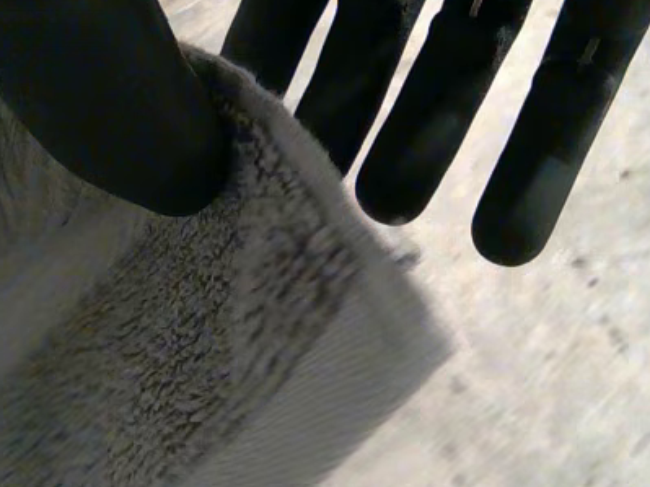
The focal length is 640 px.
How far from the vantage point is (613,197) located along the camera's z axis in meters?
0.661

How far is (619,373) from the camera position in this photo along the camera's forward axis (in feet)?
1.980

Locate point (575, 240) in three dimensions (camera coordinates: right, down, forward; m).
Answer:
(0.248, -0.003, 0.640)

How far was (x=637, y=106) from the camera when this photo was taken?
70.1 cm

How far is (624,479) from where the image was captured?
0.574 m

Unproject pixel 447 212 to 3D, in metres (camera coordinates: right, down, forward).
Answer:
(0.119, -0.030, 0.629)

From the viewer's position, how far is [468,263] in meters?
0.616

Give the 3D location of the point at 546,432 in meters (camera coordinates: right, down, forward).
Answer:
(0.198, 0.169, 0.576)

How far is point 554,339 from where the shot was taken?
1.983ft

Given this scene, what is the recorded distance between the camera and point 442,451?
0.558m

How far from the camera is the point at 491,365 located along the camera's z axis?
1.929 feet

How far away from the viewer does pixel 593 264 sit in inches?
24.98

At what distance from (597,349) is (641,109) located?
276mm

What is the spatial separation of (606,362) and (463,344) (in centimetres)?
13.9
